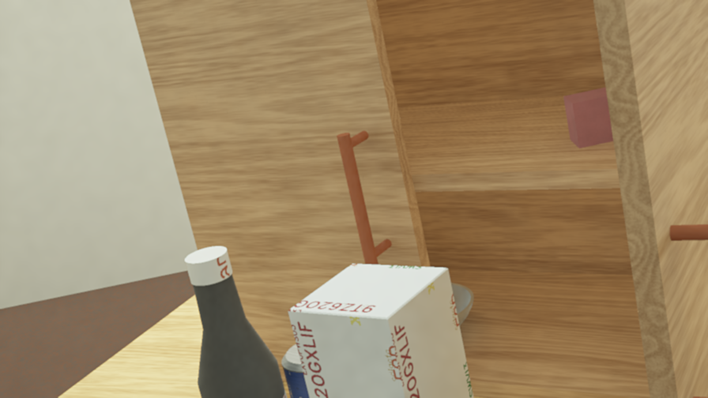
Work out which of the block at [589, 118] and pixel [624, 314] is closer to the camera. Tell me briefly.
The block at [589, 118] is closer to the camera.

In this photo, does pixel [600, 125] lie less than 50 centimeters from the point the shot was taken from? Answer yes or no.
No

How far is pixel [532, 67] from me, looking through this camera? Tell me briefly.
It's about 104.0 centimeters away.

